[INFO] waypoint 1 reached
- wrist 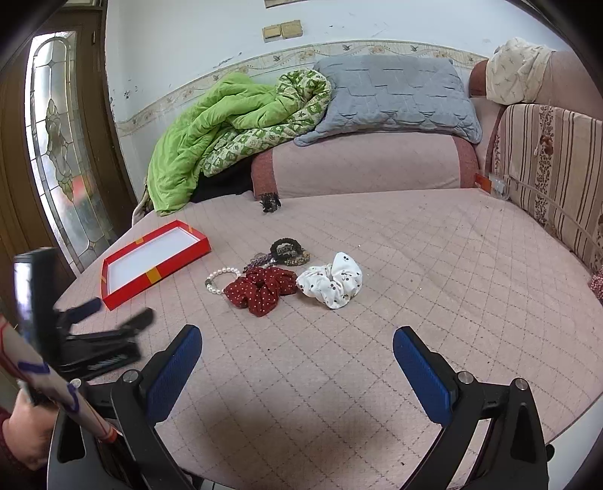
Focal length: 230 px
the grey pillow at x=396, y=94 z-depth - 0.574 m
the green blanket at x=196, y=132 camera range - 0.728 m
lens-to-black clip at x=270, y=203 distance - 0.605 m
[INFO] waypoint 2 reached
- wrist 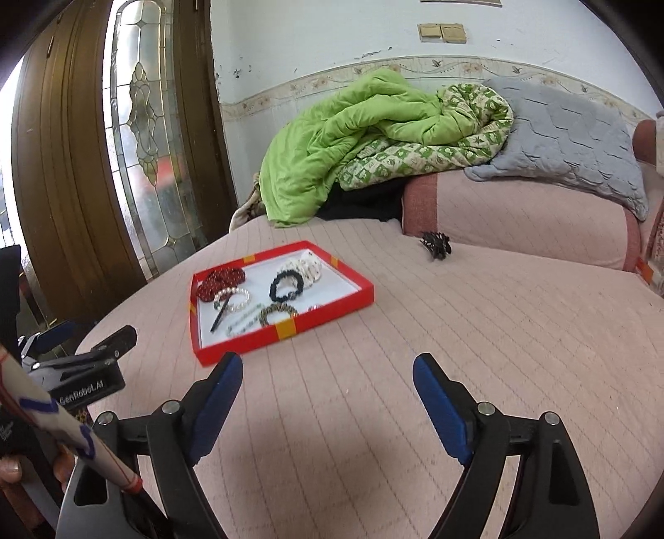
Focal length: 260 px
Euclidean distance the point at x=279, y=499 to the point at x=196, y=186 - 1.184 m
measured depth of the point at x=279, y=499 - 0.153 m
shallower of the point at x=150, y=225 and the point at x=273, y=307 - The point at x=273, y=307
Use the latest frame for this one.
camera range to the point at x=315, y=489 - 0.161 m
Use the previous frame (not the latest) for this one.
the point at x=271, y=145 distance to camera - 0.717 m
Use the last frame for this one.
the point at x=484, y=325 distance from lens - 0.311 m
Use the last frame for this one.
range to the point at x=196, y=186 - 0.986 m
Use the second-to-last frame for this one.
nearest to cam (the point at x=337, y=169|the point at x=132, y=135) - The point at x=337, y=169
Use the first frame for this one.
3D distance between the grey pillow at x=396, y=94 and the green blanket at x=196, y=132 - 0.735 m
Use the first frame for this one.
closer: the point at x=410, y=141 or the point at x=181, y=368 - The point at x=181, y=368
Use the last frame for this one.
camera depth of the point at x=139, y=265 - 0.810 m
